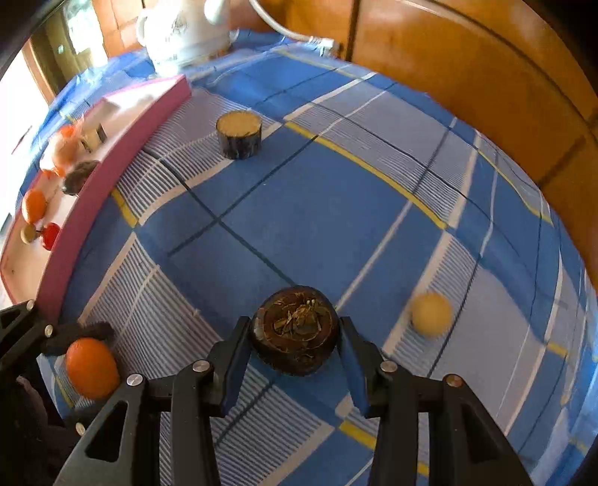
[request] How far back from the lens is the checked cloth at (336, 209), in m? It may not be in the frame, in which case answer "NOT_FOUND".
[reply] 0.151 metres
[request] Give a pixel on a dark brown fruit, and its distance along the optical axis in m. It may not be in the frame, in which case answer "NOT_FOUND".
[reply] (295, 332), 0.099 metres
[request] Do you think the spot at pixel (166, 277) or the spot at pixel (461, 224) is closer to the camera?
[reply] the spot at pixel (166, 277)
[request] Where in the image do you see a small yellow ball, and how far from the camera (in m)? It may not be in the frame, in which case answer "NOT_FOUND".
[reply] (430, 312), 0.113 metres
